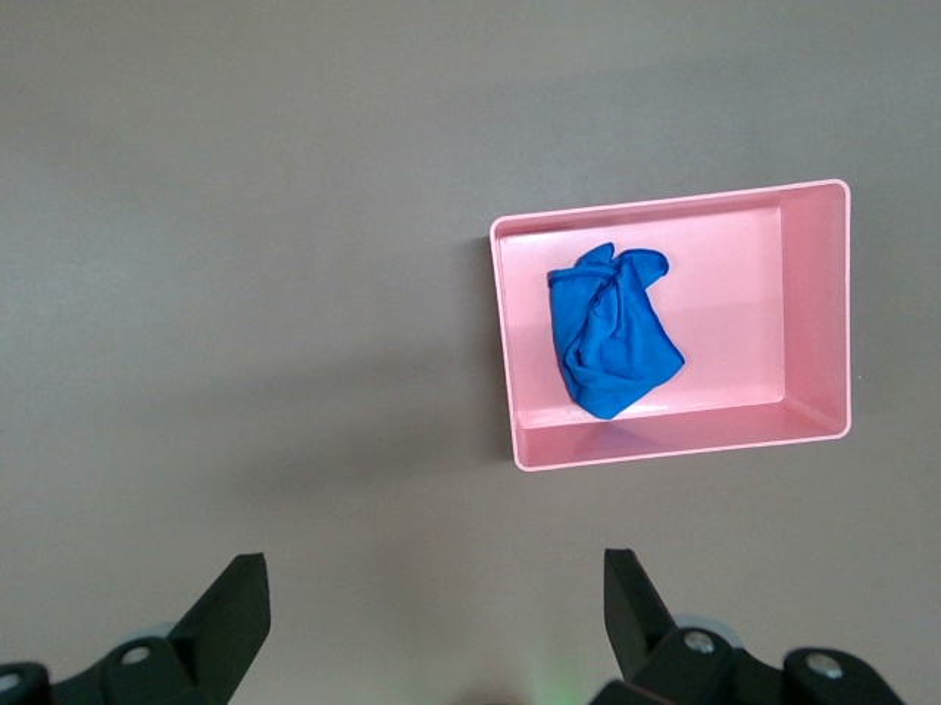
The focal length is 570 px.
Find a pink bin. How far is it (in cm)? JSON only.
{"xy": [753, 297], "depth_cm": 61.3}
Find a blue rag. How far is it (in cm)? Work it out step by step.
Pixel: (615, 351)
Edge pixels: (601, 246), (628, 405)
Span in pixels = √((628 - 601)² + (405 - 246)²) = 161 px
Actual span ≈ 17.3 cm
Depth = focal length × actual span / span in pixels = 570 × 17.3 / 161 = 61.2 cm
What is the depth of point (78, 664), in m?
0.71
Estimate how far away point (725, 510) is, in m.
0.66
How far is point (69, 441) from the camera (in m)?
0.66
